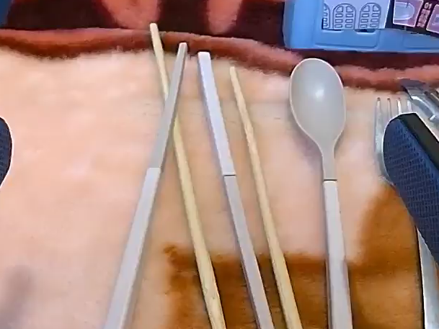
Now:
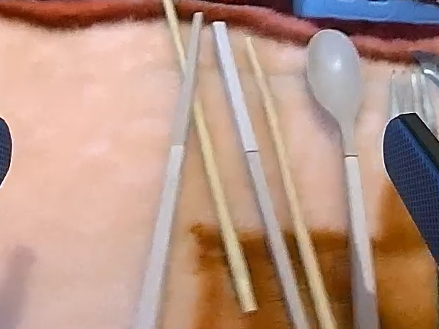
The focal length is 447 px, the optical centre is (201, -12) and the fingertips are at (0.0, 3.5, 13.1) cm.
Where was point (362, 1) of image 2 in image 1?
[349, 31]
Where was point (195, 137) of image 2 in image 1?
[173, 162]
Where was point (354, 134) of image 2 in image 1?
[334, 159]
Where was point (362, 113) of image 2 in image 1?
[343, 139]
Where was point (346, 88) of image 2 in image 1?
[328, 115]
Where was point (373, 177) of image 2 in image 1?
[354, 201]
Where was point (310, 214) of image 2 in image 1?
[287, 238]
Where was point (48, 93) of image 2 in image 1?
[35, 117]
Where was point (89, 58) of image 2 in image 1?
[76, 86]
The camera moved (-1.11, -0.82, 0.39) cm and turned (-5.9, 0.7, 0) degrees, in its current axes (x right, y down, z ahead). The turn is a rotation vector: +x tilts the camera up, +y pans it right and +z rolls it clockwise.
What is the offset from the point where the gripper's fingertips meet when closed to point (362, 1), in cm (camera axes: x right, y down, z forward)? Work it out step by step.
Match in image 1: (349, 31)
Lens distortion: small
With the camera's turn undone = (349, 31) rotated by (5.9, -0.7, 0) degrees = (342, -15)
Parallax in x = 342 - 362 = -20 px
Pixels from centre = 342 - 201 = 141 px
Depth = (focal length · move right - pixels from centre · move ahead) / parallax = (447 · (-1.11) - 141 · 0.39) / (-20) = (-496.17 - 54.99) / (-20) = -551.16 / (-20) = 27.6 cm
Right of the camera ≈ 10.4 cm
Down from the camera ≈ 0.8 cm
Offset = (right, down, depth) - fingertips = (10.4, 0.8, 27.6) - (0.0, 3.5, 13.1) = (10.4, -2.7, 14.5) cm
Between the fingers? no
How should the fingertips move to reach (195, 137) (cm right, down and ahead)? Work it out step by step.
Match in image 1: (173, 162)
Lens distortion: too large to triangulate
Depth ≈ 18.4 cm
Right of the camera ≈ -0.3 cm
Down from the camera ≈ 6.4 cm
Offset = (right, down, depth) - fingertips = (-0.3, 6.4, 18.4) - (0.0, 3.5, 13.1) = (-0.3, 2.9, 5.3) cm
Between the fingers? no
